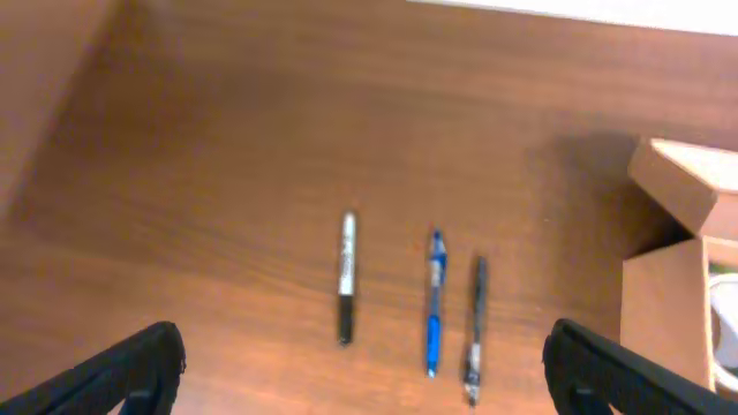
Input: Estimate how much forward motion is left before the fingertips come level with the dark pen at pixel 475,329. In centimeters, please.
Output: around 20.7 centimeters
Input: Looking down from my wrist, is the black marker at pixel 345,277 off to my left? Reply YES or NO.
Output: YES
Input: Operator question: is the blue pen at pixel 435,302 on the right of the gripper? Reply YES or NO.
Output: YES
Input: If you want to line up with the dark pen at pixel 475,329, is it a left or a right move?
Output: right
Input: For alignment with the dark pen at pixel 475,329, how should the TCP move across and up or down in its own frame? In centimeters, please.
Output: right by 10.3 centimeters / down by 19.6 centimeters
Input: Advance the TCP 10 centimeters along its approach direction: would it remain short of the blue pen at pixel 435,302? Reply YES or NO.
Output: YES
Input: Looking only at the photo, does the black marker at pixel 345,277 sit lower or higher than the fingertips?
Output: higher
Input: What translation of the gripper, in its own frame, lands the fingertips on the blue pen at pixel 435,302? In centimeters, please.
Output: right by 6.5 centimeters / down by 17.8 centimeters / forward by 22.6 centimeters
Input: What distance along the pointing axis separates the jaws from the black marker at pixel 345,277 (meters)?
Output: around 0.245 meters
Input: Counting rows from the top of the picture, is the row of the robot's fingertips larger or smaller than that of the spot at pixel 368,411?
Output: smaller
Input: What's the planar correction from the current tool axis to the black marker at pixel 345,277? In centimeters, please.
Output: left by 2.6 centimeters / down by 16.2 centimeters
